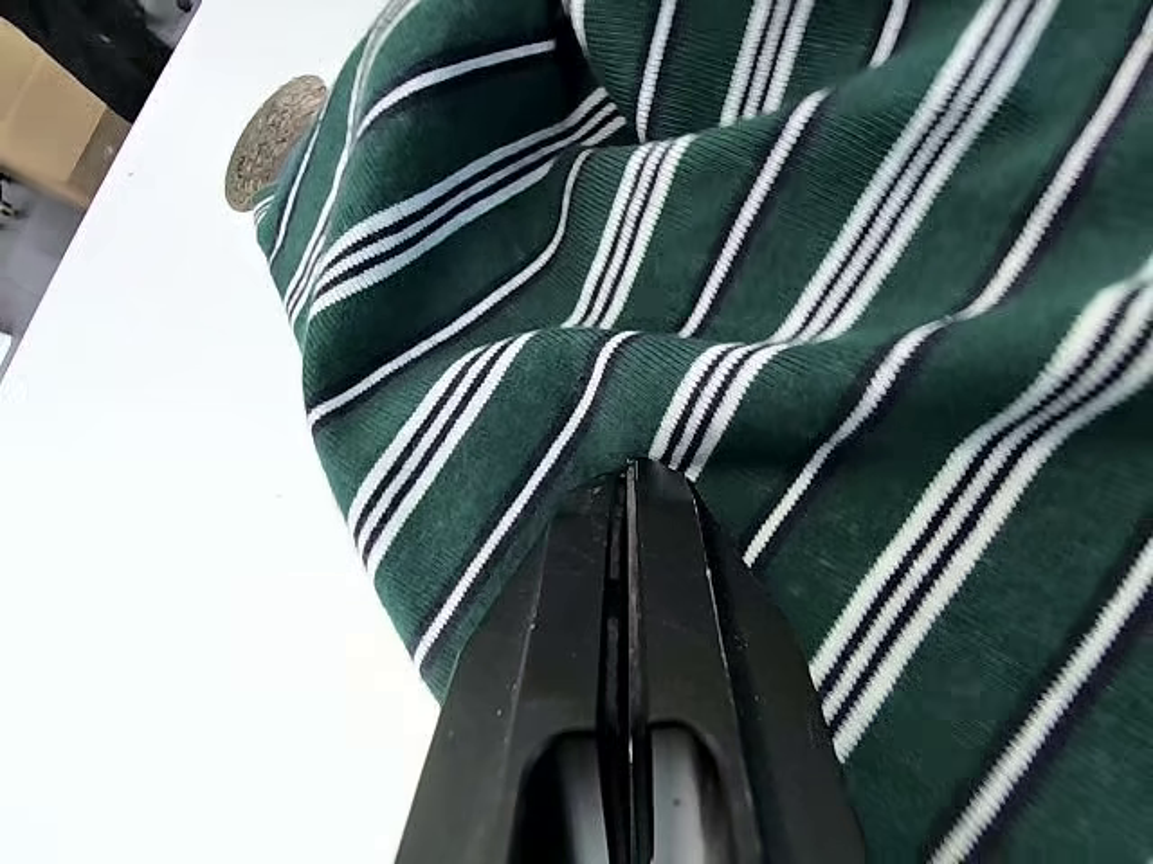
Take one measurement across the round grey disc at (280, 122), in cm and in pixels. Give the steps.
Actual size ≈ 6.7 cm
Endpoints: (230, 208), (309, 74)
Apparent size = √((309 - 230)² + (208 - 74)²) = 156 px
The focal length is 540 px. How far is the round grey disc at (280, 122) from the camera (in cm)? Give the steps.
Depth = focal length · actual size / apparent size = 540 · 6.7 / 156 = 23.2 cm
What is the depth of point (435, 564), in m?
0.11
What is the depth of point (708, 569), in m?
0.07
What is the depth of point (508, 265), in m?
0.13
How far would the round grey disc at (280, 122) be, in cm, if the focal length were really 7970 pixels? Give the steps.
Depth = focal length · actual size / apparent size = 7970 · 6.7 / 156 = 342.3 cm
